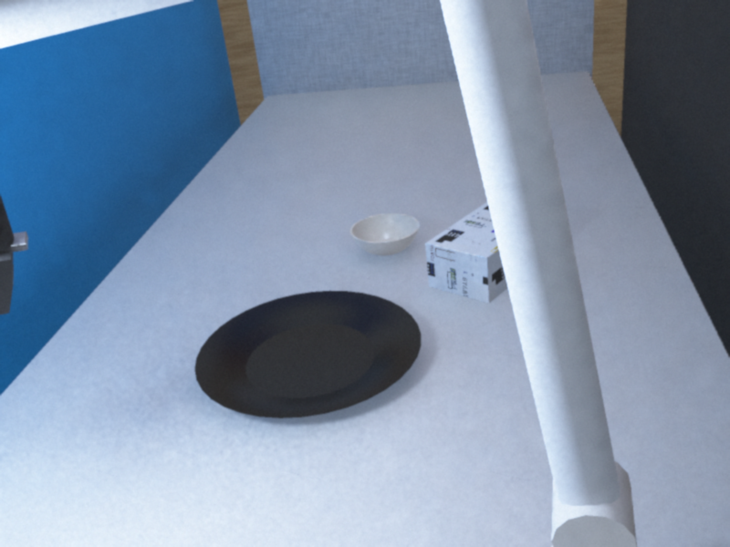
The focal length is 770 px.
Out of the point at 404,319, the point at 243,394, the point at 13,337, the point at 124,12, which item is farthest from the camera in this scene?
the point at 13,337

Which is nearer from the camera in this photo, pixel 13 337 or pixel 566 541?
pixel 566 541

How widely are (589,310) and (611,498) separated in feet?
1.503

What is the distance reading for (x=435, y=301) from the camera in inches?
39.60

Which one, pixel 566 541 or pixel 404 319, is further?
pixel 404 319

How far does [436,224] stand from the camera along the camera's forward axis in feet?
3.995

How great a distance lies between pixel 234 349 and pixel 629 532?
0.550 meters

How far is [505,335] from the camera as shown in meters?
0.915

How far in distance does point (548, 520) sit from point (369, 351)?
1.044 feet

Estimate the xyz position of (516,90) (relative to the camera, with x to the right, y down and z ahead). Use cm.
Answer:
(7.8, -9.4, 39.5)

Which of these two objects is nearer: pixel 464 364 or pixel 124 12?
pixel 124 12

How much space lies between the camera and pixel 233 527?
69.0 centimetres

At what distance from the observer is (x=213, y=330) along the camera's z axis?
1.003m

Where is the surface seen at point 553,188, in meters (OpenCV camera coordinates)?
(0.103, -0.047, 0.422)

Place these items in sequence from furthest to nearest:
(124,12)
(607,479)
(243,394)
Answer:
(243,394), (607,479), (124,12)

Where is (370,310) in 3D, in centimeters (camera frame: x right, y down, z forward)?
(0.6, 4.7, 97.5)

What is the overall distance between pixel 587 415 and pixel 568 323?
2.68 inches

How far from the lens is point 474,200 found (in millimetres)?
1288

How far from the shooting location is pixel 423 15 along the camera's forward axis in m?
1.925

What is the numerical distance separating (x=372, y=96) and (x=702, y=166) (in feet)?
3.017

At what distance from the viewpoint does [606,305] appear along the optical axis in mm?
950

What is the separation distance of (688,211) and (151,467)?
1.013 m

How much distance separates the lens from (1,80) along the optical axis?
1101mm
